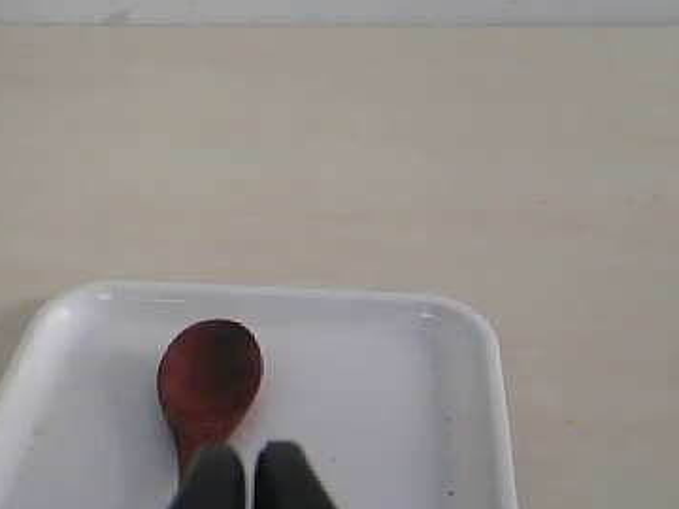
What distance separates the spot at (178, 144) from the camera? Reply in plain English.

The distance from the camera to the spot at (178, 144) is 21.7 inches.

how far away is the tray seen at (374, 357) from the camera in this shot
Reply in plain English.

The depth of the tray seen at (374, 357) is 15.9 inches.

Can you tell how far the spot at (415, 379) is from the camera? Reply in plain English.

The estimated depth of the spot at (415, 379) from the camera is 15.5 inches.

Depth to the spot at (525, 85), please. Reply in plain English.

Relative to the camera, the spot at (525, 85) sits at a depth of 24.3 inches.

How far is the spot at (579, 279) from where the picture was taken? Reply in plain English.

Along the camera's viewing axis, the spot at (579, 279) is 17.8 inches out.

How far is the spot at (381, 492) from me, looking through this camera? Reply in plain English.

Along the camera's viewing axis, the spot at (381, 492) is 13.6 inches out.

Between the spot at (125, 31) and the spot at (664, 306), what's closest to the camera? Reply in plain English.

Of the spot at (664, 306) and the spot at (125, 31), the one nearer the lens is the spot at (664, 306).

